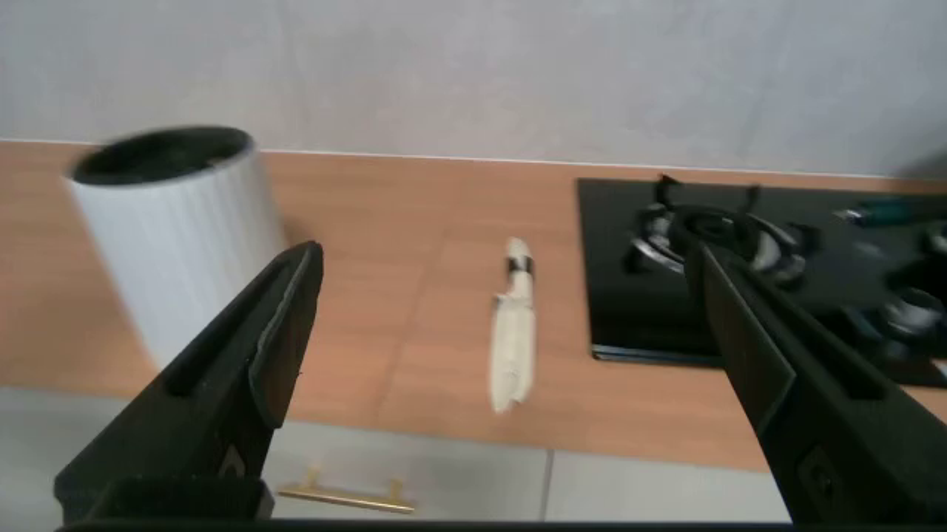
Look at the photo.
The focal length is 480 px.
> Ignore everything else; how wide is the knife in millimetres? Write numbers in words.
Forty-three millimetres
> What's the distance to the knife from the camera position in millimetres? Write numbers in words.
Four hundred sixty-seven millimetres
